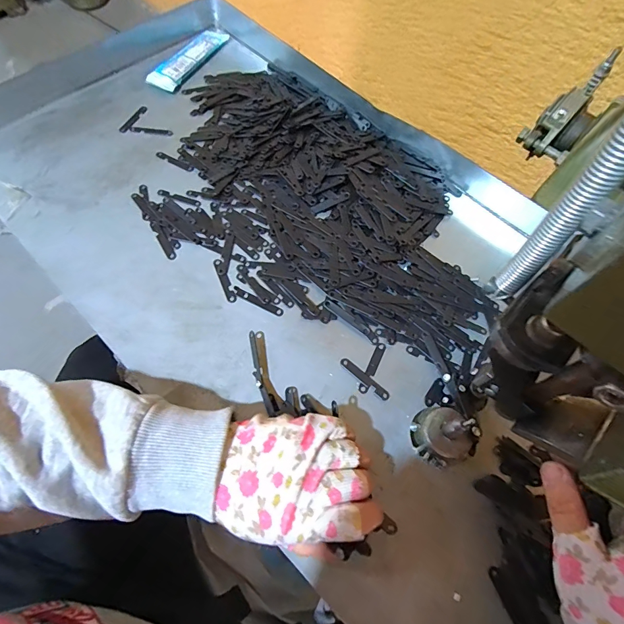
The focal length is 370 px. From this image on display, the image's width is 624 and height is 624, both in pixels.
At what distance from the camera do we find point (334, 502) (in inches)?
9.29

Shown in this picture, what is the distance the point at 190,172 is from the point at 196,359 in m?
0.23

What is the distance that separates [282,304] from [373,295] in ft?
0.29

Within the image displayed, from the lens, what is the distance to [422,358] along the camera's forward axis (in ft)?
1.15

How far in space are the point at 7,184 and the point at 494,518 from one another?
57.7 centimetres

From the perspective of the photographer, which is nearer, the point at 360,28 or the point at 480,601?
the point at 480,601

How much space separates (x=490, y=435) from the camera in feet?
1.06

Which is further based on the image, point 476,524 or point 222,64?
point 222,64

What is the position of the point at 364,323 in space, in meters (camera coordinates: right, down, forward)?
(0.051, 0.012, 0.358)

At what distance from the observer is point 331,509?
23.4 centimetres

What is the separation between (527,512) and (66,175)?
1.835 ft

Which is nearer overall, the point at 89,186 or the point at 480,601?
the point at 480,601

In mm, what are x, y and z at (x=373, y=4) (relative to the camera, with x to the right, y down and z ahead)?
(189, -936, 1148)

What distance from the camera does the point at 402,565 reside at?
27.6 centimetres

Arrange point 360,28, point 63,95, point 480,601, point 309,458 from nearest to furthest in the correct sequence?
point 309,458
point 480,601
point 63,95
point 360,28

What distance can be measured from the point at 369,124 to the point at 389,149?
48 millimetres

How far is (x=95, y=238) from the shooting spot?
0.39 metres

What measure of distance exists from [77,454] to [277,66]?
1.743 ft

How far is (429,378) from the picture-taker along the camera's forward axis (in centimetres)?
34.1

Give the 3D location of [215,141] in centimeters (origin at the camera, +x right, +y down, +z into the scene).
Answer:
(-11.7, -20.6, 45.5)

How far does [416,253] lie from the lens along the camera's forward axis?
1.283 feet

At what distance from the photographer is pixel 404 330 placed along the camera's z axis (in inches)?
14.09

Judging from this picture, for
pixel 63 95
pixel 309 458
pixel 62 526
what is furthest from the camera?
pixel 63 95
